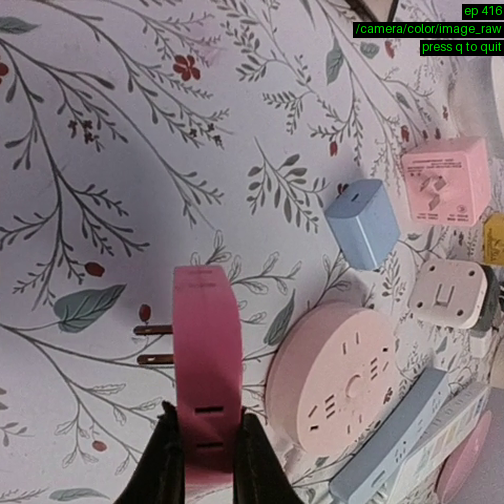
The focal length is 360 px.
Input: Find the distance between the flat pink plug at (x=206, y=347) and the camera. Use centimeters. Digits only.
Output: 8.2
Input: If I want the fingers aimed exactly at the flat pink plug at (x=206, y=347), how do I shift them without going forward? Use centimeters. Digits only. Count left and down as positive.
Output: (0.1, -3.0)
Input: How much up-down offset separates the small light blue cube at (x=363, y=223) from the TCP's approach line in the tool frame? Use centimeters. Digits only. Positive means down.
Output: -1.7
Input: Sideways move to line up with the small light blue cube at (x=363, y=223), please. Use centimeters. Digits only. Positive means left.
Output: -8.9
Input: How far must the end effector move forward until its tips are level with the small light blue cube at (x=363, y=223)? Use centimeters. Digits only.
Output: 11.8
